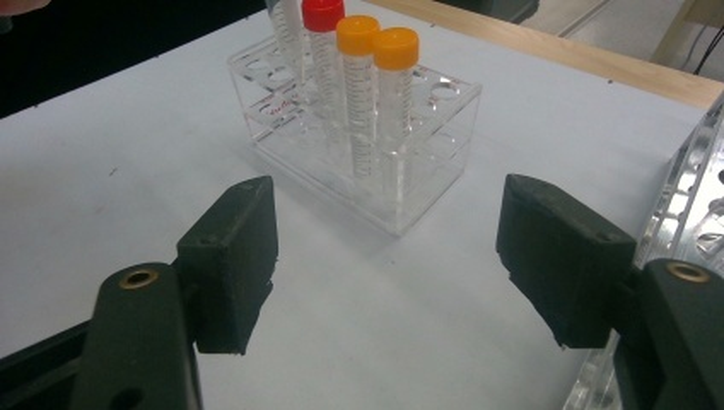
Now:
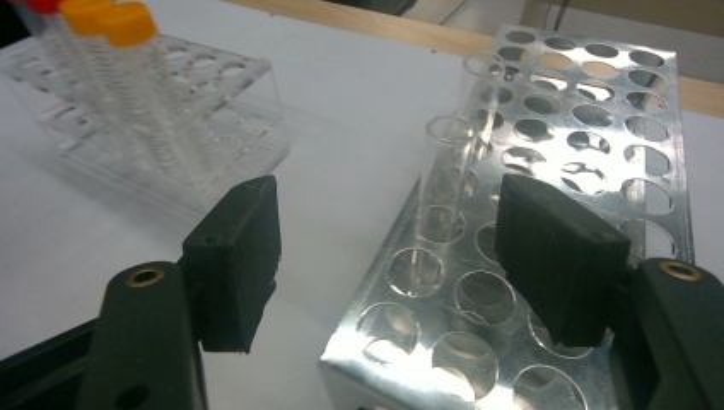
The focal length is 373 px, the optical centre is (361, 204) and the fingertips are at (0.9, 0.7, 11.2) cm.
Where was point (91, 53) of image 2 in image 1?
[344, 69]
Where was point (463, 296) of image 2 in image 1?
out of view
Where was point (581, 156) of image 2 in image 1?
out of view
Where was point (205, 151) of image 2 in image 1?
[413, 168]
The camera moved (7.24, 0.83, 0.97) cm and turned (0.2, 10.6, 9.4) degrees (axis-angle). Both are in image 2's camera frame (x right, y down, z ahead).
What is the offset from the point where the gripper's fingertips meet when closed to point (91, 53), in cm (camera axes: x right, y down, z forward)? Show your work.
Match in image 1: (344, 69)
Lens distortion: small
With the camera's turn undone = (344, 69) rotated by (-0.2, -10.6, -9.4) degrees = (251, 77)
Parallax in x = 251 - 91 = 160 px
Pixels from centre = 251 - 361 = -110 px
Depth = (focal length * move right - pixels from centre * move ahead) / parallax = (373 * 7.24 - (-110) * 0.97) / 160 = (2700.52 - (-106.7)) / 160 = 2807.22 / 160 = 17.5 cm
Right of the camera ≈ -12.8 cm
Down from the camera ≈ -7.2 cm
Offset = (right, down, depth) - fingertips = (-12.8, -7.2, 17.5) - (0.9, 0.7, 11.2) = (-13.7, -7.9, 6.3) cm
Between the fingers? no
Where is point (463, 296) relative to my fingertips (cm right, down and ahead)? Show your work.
Match in image 1: out of view, so can't triangulate
Depth ≈ 12.0 cm
Right of the camera = (x - centre x) * depth / focal length = (463 - 361) * 12.0 / 373 = 3.3 cm
Down from the camera = (y - centre y) * depth / focal length = (296 - 204) * 12.0 / 373 = 3.0 cm
Offset = (right, down, depth) - fingertips = (3.3, 3.0, 12.0) - (0.9, 0.7, 11.2) = (2.4, 2.3, 0.8) cm
Between the fingers? no
